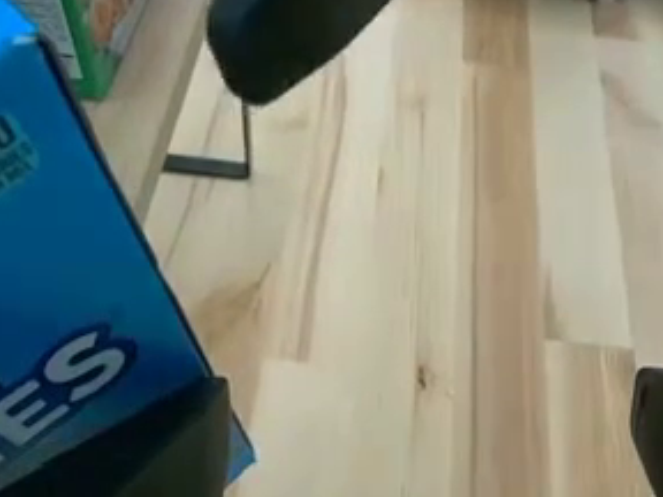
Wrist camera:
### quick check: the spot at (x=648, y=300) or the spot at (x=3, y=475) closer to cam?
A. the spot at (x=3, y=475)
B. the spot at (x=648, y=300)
A. the spot at (x=3, y=475)

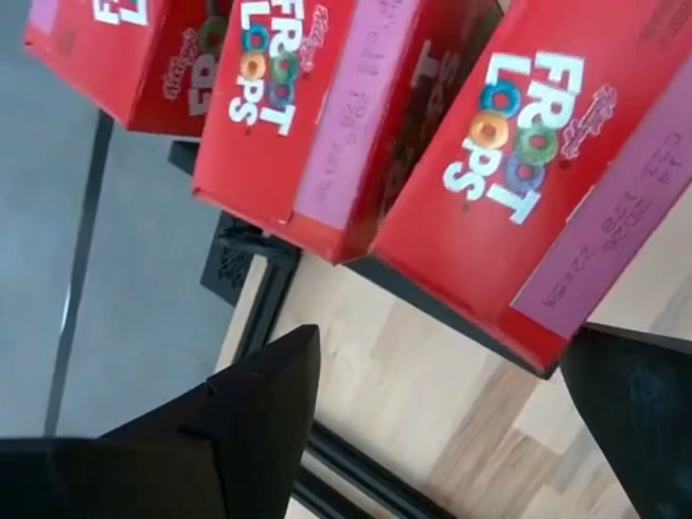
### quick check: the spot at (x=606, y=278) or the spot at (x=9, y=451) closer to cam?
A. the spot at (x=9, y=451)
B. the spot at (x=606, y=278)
A. the spot at (x=9, y=451)

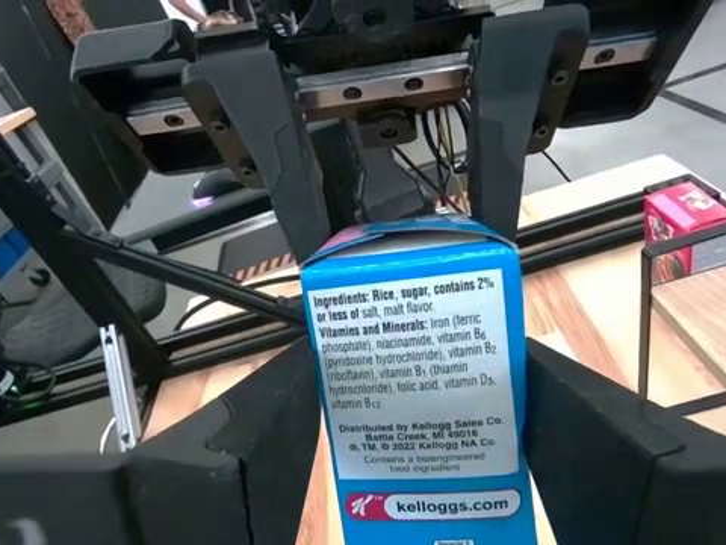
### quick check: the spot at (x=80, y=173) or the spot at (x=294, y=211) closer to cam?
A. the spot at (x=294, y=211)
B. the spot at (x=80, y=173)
A. the spot at (x=294, y=211)

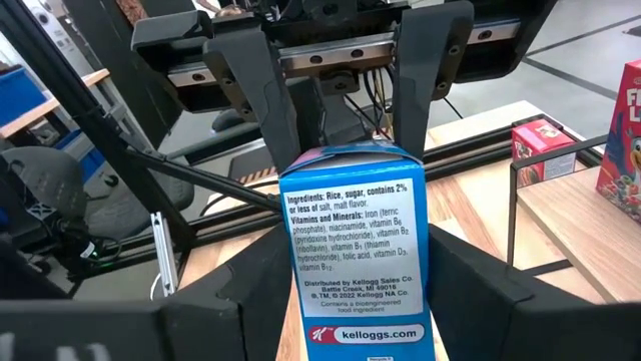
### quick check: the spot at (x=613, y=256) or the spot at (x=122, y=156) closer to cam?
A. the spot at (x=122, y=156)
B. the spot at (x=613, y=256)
B. the spot at (x=613, y=256)

